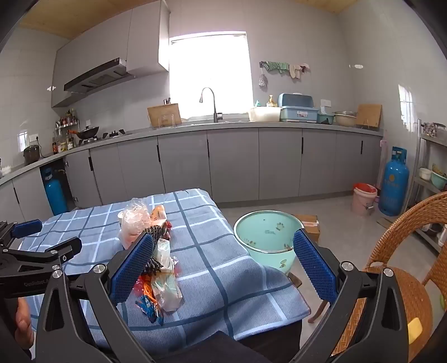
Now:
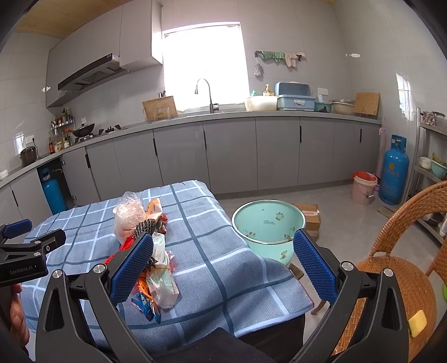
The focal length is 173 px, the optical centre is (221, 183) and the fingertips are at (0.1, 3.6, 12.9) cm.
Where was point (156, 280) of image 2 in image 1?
[161, 284]
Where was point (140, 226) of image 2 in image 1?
[146, 232]
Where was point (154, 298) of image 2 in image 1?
[158, 301]
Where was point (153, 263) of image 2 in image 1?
[159, 267]
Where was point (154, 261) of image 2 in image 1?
[160, 265]
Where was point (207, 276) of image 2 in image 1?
[210, 281]
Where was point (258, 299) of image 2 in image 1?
[257, 305]
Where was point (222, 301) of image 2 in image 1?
[223, 306]
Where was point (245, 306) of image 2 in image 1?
[245, 311]
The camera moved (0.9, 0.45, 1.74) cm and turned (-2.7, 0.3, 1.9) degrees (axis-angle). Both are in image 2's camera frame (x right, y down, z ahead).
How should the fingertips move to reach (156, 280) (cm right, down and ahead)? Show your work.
Same point in image 1: (161, 284)
Lens distortion: too large to triangulate
Depth ≈ 25.0 cm
Right of the camera ≈ -11.3 cm
Down from the camera ≈ 16.9 cm
Offset = (right, down, depth) - fingertips = (-11.3, 16.9, 25.0) - (0.1, 3.6, 12.9) = (-11.4, 13.3, 12.1) cm
Between the fingers? no
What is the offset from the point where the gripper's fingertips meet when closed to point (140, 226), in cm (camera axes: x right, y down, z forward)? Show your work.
Same point in image 1: (146, 232)
Lens distortion: too large to triangulate
Depth ≈ 31.8 cm
Right of the camera ≈ -16.5 cm
Down from the camera ≈ 8.9 cm
Offset = (right, down, depth) - fingertips = (-16.5, 8.9, 31.8) - (0.1, 3.6, 12.9) = (-16.6, 5.3, 18.9) cm
Between the fingers? no
